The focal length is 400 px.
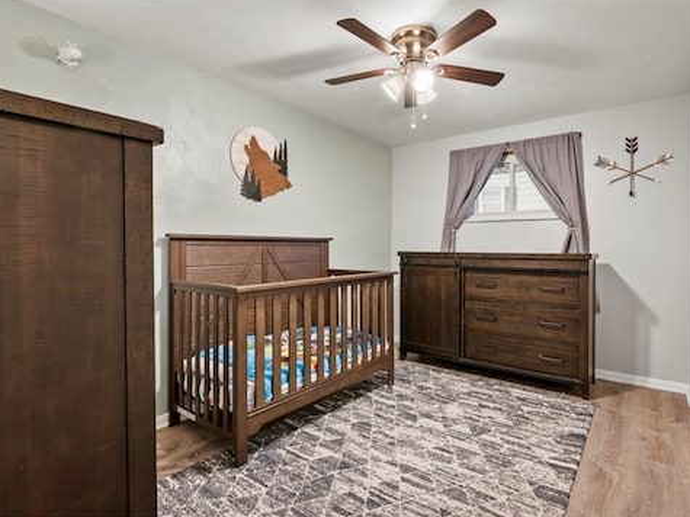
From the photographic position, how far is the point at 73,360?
2.21ft

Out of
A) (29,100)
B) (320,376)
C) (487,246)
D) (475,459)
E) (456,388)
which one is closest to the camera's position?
(29,100)

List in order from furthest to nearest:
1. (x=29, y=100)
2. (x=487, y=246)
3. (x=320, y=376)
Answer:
1. (x=487, y=246)
2. (x=320, y=376)
3. (x=29, y=100)

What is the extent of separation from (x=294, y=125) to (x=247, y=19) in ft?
4.33

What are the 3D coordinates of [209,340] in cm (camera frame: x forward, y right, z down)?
(231, -74, 46)

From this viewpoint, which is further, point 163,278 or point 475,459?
point 163,278

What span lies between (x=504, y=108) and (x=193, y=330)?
2.85 metres

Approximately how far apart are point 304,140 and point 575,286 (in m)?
2.48

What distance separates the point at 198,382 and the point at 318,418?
2.45 ft

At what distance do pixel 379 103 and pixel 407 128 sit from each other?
2.36 ft

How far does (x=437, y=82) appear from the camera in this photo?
2762 mm

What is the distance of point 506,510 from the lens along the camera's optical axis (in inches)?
63.0

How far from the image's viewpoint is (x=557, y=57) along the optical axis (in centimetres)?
231

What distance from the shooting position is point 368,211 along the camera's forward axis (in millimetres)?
4280

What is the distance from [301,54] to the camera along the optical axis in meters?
2.45

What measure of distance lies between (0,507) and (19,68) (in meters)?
2.19

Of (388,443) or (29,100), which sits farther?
(388,443)

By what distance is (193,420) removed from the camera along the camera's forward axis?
242 cm

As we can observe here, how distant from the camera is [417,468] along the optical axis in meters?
1.93

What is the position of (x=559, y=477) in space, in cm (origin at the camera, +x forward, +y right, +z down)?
(180, 102, 103)

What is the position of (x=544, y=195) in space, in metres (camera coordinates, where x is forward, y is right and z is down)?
(3.41, 1.78, -0.56)

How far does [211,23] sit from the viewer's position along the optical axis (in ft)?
7.16
